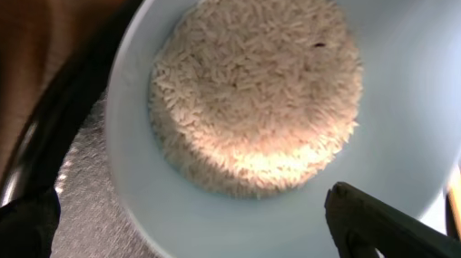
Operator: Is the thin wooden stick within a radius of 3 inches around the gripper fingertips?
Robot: no
